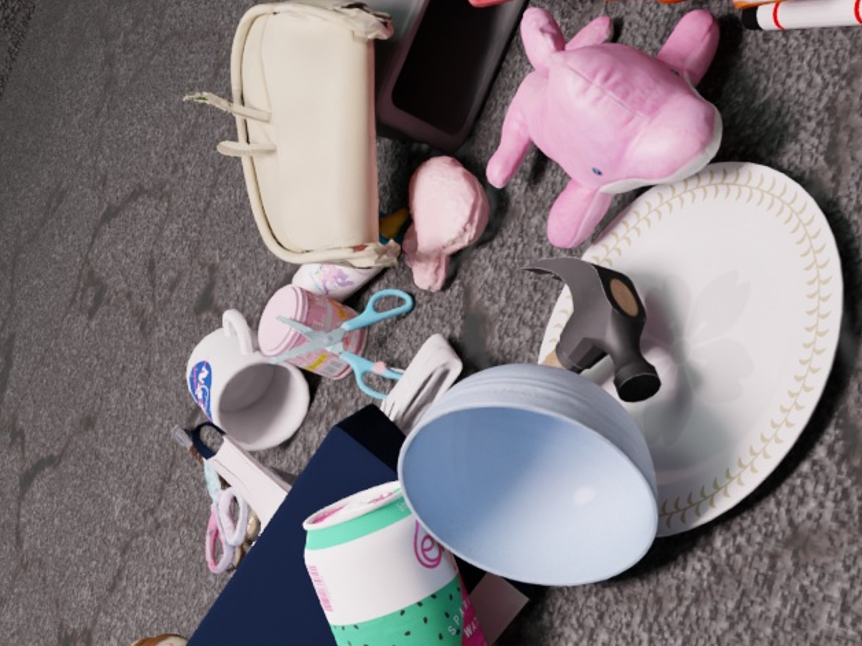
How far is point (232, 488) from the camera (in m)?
1.19
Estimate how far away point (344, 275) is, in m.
1.10
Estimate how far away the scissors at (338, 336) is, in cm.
105.3
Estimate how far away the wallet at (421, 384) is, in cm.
95.3
